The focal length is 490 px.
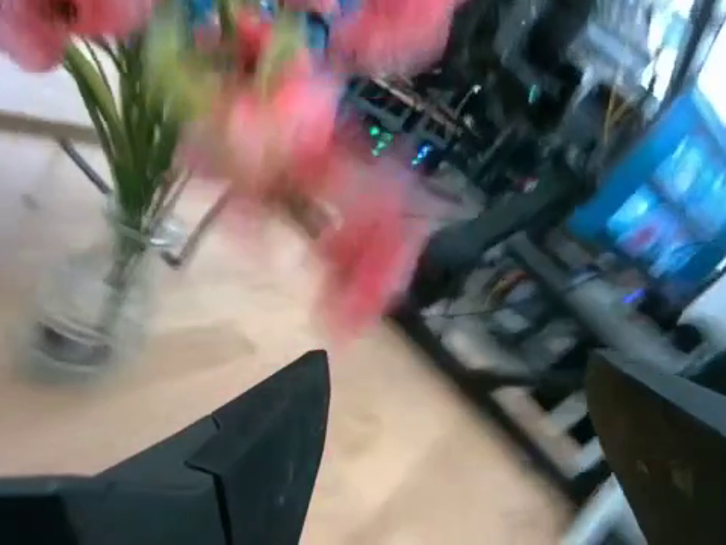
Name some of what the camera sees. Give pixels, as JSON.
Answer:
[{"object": "pink flowers", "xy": [360, 227]}]

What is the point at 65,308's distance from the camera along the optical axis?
0.334 meters

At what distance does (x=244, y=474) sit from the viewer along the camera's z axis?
0.066m

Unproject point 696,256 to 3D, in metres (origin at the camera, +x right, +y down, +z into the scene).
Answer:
(0.883, -0.042, 1.211)

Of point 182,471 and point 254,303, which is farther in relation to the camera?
point 254,303

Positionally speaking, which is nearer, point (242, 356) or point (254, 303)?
point (242, 356)

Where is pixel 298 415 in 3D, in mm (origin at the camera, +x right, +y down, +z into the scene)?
(-11, 24, 84)

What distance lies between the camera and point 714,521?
64 millimetres

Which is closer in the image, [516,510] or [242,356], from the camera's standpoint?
[242,356]

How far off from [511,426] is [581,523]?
15.8cm

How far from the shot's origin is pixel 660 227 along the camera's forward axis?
1162 mm

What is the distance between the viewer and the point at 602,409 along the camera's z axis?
94 mm

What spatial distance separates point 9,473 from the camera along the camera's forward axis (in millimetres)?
293

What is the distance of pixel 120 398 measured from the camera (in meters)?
0.374

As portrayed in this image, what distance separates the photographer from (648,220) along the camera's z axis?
1152 millimetres

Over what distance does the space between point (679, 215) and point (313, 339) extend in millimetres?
1038

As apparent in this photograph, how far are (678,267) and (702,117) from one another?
1.303 feet

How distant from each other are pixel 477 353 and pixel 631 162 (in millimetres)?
660
